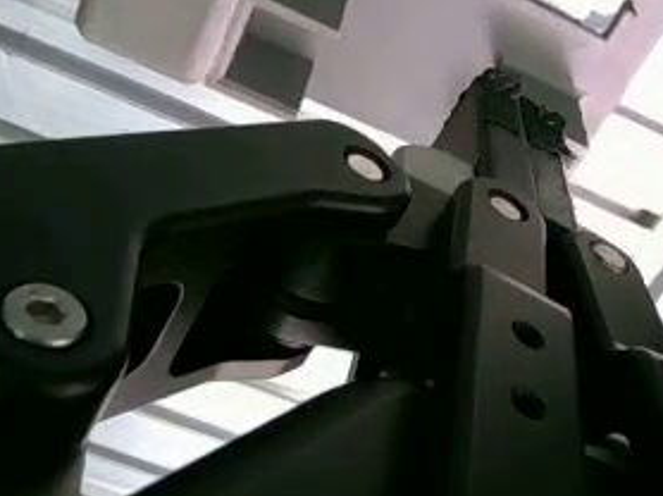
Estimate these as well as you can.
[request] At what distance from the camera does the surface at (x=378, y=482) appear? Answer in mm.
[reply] 77 mm
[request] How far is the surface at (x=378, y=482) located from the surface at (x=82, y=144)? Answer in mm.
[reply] 45 mm
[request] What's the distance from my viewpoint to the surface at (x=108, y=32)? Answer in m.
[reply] 0.201 m
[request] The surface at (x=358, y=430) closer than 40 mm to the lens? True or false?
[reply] false
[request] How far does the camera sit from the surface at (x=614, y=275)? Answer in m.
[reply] 0.120 m
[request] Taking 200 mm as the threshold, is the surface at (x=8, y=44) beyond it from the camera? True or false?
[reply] true
